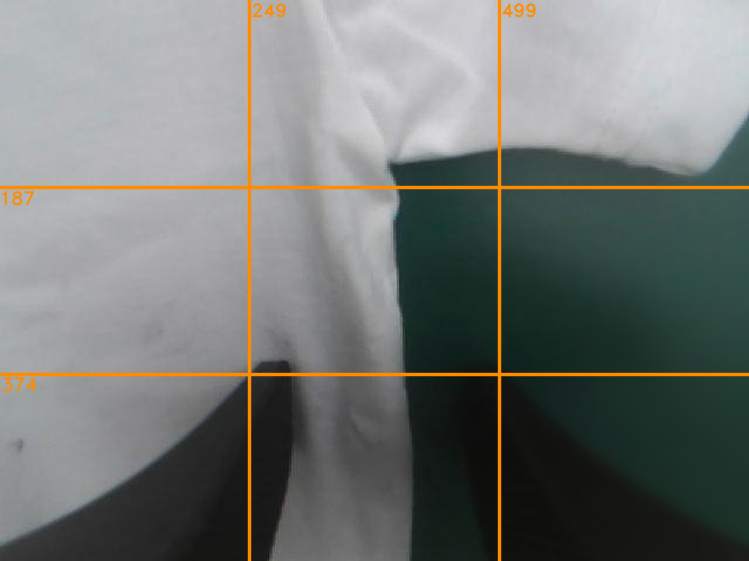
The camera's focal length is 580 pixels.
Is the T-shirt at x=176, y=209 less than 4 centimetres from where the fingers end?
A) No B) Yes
A)
